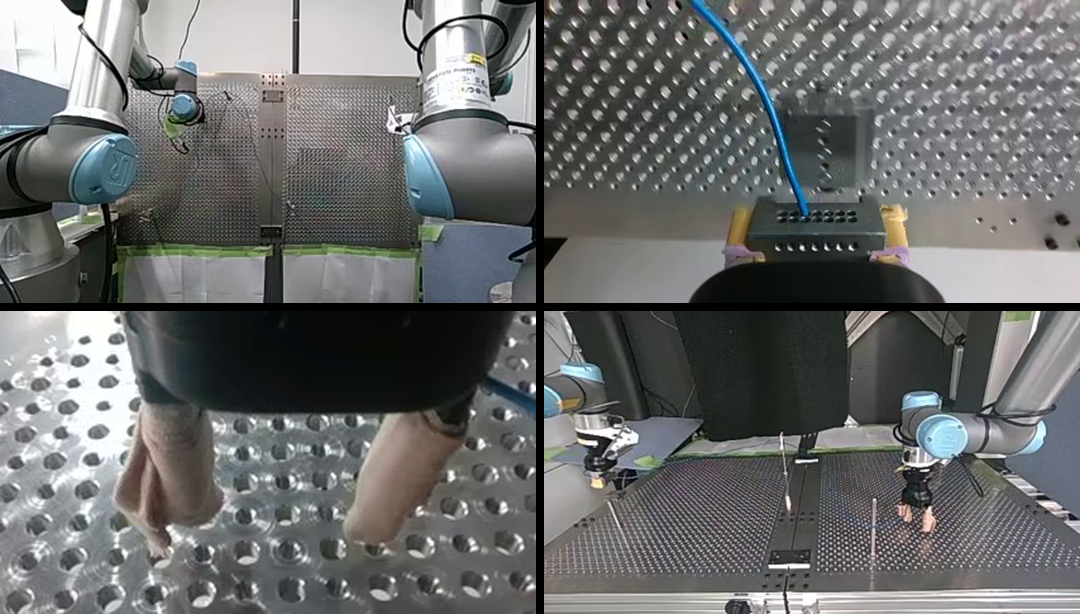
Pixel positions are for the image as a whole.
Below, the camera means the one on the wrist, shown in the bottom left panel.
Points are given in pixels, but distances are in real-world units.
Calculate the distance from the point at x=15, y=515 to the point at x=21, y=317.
~12 cm.
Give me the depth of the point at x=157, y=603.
~17 cm.
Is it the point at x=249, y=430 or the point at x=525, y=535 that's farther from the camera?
The point at x=249, y=430.
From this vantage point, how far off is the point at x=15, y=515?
~20 cm.
